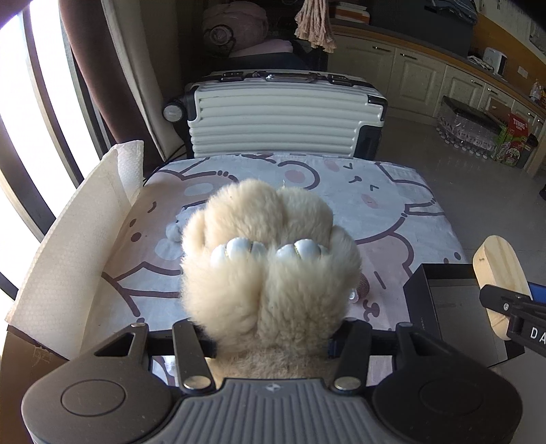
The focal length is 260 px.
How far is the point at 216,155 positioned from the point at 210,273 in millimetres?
581

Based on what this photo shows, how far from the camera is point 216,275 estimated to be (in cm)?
9.8

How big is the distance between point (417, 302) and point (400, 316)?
0.125 ft

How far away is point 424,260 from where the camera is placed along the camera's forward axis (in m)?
0.421

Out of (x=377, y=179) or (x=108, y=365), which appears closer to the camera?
(x=108, y=365)

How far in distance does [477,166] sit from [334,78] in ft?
3.533

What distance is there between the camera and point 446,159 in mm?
1010

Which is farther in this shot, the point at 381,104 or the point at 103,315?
the point at 381,104

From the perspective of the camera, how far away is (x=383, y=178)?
0.567m

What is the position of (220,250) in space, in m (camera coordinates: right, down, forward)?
(-0.022, 0.000, 0.104)

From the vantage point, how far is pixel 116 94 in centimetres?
40.1

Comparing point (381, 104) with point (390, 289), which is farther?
point (381, 104)

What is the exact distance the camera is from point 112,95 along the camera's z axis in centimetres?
39.9

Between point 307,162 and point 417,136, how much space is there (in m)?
0.987

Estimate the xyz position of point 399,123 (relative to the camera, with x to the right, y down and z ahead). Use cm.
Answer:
(73.5, -72.9, 120.7)

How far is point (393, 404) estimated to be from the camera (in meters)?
0.049

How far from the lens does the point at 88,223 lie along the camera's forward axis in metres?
0.362

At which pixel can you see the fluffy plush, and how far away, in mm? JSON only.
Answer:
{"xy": [269, 259], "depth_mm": 102}
